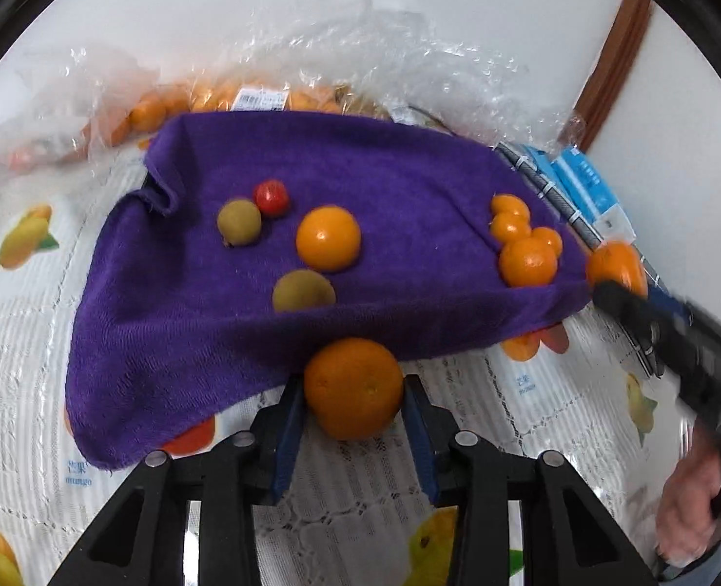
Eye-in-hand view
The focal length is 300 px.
How much distance lies between the small red fruit located at x=271, y=198 and the purple towel located at x=383, y=182, point to point? In centimetres, please.
10.8 centimeters.
Can you tell how far the purple towel located at x=383, y=182 is from the camera? In centimetres, please.
23.7 centimeters.
What's the distance from my viewpoint to the small red fruit located at x=271, y=198? In centimetres, please.
16.5 centimeters.
The big orange located at x=354, y=388 — depth? In centimetres, please.
9.9 centimeters.
Assess if point x=122, y=295 is at a larger distance from the camera than point x=364, y=254. (Y/N)
N.
Distance of point x=490, y=439 from the lens? In centimetres, please.
13.2 centimeters.
Measure the straight-line distance from point x=512, y=330 to the big orange located at x=354, y=388. In centimetres, please.
11.8 centimeters.
